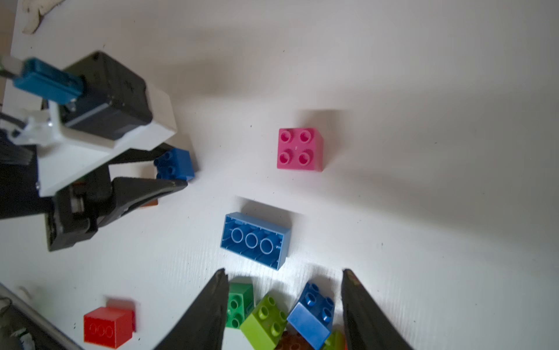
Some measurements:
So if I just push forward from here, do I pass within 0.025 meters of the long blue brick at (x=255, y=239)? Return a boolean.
False
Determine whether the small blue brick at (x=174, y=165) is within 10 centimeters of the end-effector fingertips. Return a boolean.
False
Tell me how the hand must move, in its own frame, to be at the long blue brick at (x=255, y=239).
0.027 meters left, 0.048 meters down, 0.077 meters forward
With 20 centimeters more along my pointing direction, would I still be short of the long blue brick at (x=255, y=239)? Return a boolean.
False
